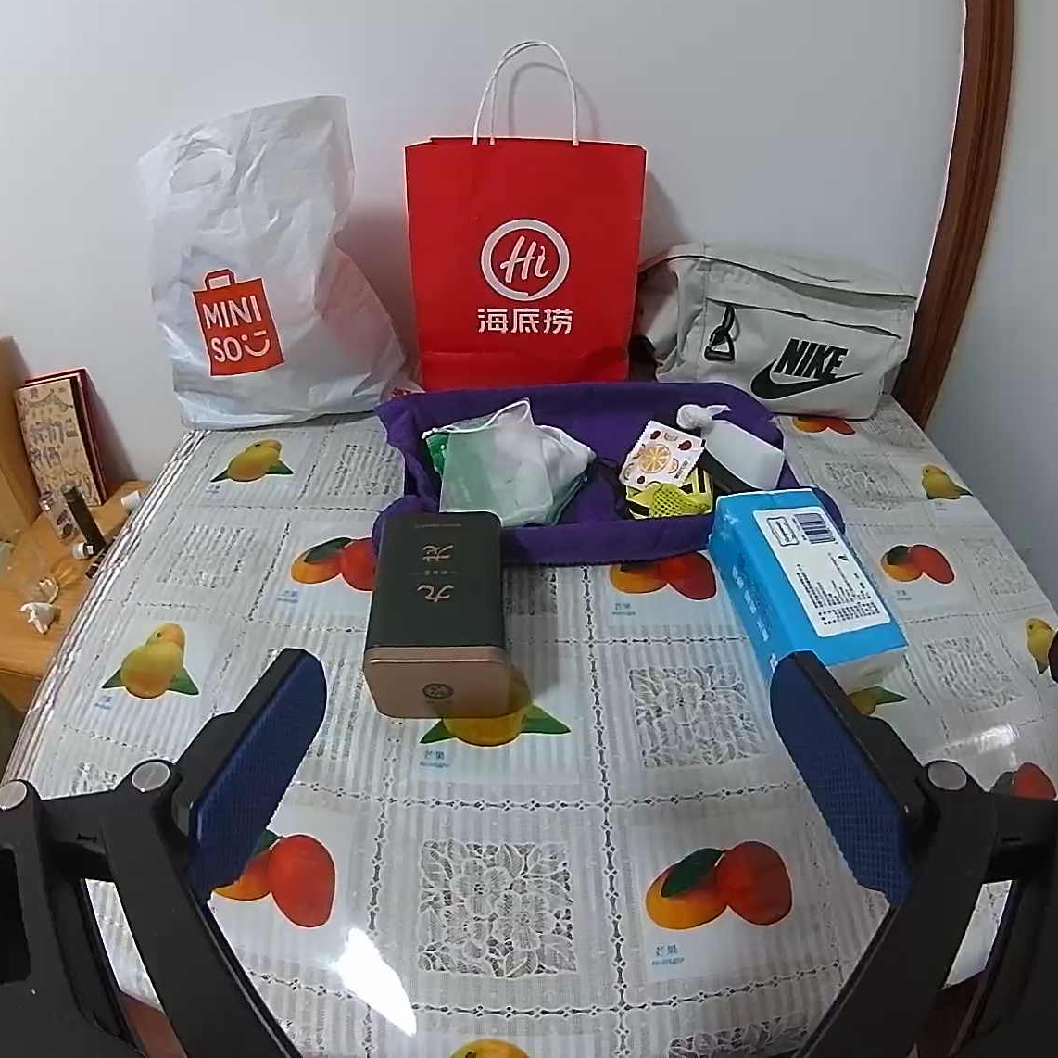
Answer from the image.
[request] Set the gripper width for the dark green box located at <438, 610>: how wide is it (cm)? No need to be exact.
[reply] About 8 centimeters.
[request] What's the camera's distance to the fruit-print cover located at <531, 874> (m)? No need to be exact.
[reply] About 0.25 meters.
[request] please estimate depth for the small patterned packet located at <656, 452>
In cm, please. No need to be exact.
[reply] About 48 centimeters.
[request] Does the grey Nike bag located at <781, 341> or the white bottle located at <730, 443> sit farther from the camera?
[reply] The grey Nike bag.
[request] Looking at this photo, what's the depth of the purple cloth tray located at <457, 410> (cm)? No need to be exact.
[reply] About 54 centimeters.
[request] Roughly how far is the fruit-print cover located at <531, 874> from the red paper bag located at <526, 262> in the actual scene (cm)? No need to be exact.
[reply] About 50 centimeters.
